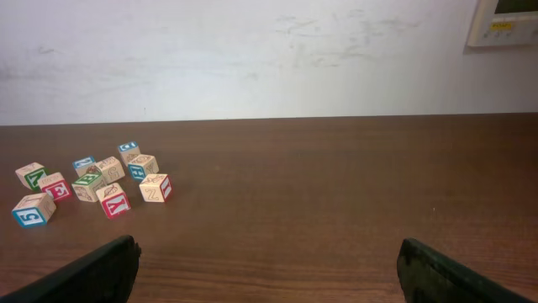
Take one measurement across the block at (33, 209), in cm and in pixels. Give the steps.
Real span ~ 4.6 cm
Edge pixels: (22, 198), (46, 222)
Span in the image = sqrt((46 - 22)**2 + (222 - 198)**2) = 34 px
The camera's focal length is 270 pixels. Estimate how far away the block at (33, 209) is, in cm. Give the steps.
Distance = focal length * real span / span in the image = 270 * 4.6 / 34 = 36.5 cm
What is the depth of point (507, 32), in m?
0.499
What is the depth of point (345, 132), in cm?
55.2
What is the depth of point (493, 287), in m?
0.061
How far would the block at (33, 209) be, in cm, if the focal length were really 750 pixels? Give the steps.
Distance = focal length * real span / span in the image = 750 * 4.6 / 34 = 101.5 cm
